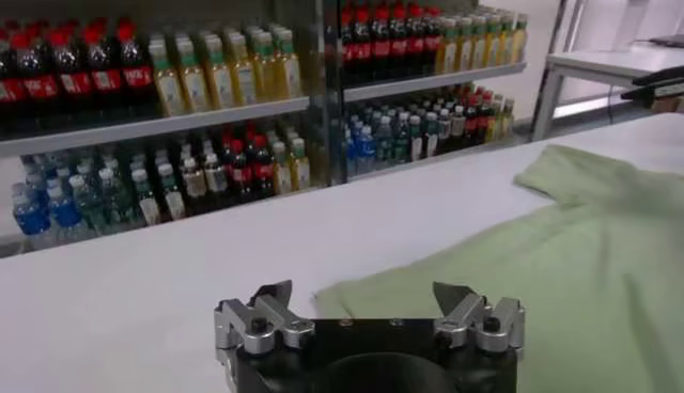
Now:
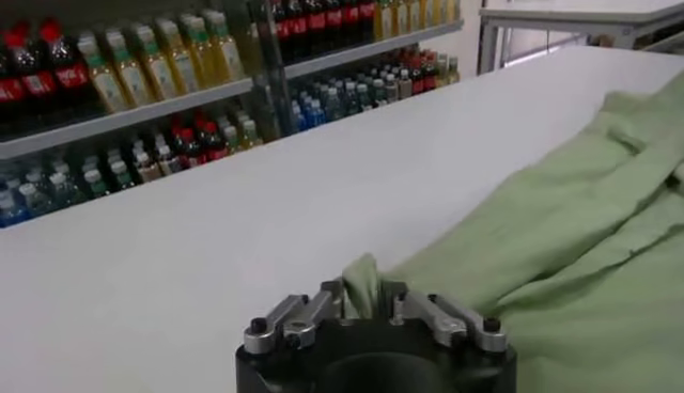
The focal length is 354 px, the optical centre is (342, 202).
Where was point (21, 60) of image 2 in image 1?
[94, 56]
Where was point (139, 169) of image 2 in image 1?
[184, 174]
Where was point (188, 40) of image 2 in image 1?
[253, 53]
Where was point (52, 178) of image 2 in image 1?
[101, 173]
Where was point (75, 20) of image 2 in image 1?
[147, 21]
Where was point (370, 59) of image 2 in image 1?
[426, 91]
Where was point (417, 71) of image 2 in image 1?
[472, 108]
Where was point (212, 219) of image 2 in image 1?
[290, 270]
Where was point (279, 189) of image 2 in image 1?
[363, 243]
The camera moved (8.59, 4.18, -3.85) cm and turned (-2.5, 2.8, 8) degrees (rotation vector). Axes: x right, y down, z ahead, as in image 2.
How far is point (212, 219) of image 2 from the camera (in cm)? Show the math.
In image 1: (290, 270)
Lens distortion: small
With the camera's turn undone = (290, 270) rotated by (2.5, -2.8, -8) degrees = (282, 262)
Shift in x = 282 - 212 = 70 px
Pixels from centre = 282 - 342 = -60 px
Depth = (focal length · move right - pixels from centre · move ahead) / shift = (354 · 8.59 - (-60) · (-3.85)) / 70 = (3040.86 - 231) / 70 = 2809.86 / 70 = 40.1 cm
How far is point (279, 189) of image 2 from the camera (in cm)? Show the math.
In image 1: (363, 243)
Lens distortion: small
With the camera's turn undone = (363, 243) rotated by (2.5, -2.8, -8) degrees = (350, 225)
Shift in x = 350 - 279 = 71 px
Pixels from centre = 350 - 342 = 8 px
Depth = (focal length · move right - pixels from centre · move ahead) / shift = (354 · 8.59 - 8 · (-3.85)) / 71 = (3040.86 - (-30.8)) / 71 = 3071.66 / 71 = 43.3 cm
